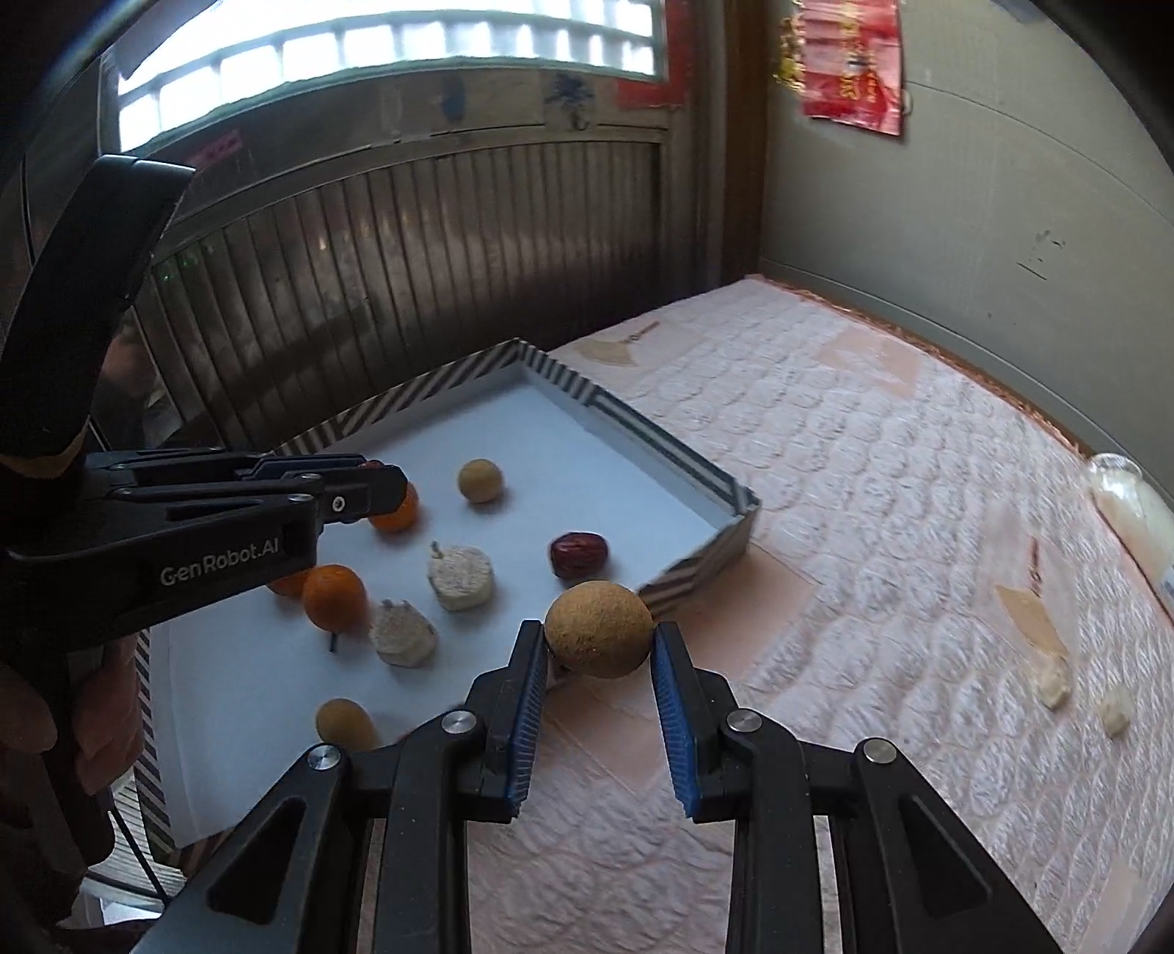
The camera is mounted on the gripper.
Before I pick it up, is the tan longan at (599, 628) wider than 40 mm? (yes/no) no
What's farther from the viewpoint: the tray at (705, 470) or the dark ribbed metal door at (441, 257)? the dark ribbed metal door
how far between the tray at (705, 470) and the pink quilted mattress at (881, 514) 125 mm
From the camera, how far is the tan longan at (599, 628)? 111 mm
